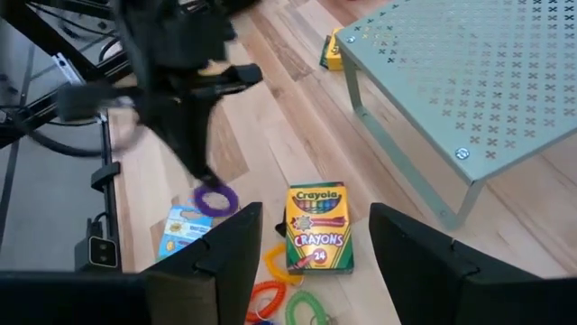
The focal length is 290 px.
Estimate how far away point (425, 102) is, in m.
0.25
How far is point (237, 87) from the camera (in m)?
0.31
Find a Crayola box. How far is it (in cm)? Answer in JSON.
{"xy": [319, 243], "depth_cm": 32.3}
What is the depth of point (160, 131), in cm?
27.1
